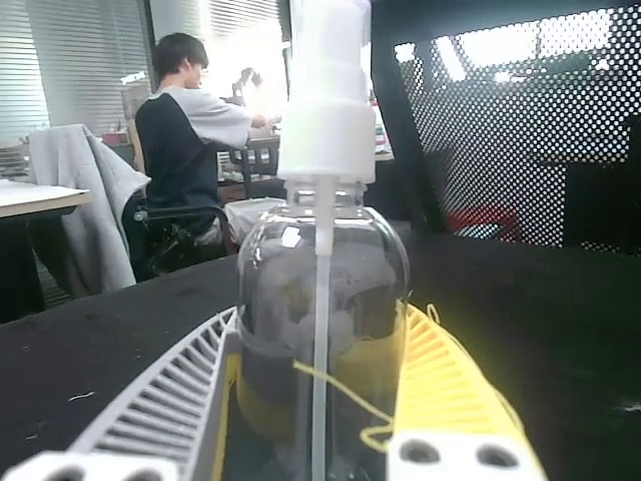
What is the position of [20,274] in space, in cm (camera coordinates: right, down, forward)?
(-80.2, 10.9, 127.1)

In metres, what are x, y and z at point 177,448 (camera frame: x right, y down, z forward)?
(-0.023, 0.038, 0.082)

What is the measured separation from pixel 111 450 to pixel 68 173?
4.733 ft

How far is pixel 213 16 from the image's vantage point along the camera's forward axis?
2715 millimetres

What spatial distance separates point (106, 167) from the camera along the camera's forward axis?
140.4 cm

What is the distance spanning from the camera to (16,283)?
1269 mm

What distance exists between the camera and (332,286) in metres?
0.101

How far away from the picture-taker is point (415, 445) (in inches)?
2.95

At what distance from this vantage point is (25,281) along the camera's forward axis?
50.48 inches

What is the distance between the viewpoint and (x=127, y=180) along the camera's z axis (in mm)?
1440

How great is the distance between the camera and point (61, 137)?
4.361ft

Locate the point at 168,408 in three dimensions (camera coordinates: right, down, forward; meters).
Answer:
(-0.028, 0.034, 0.090)

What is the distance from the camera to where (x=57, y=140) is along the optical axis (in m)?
1.340
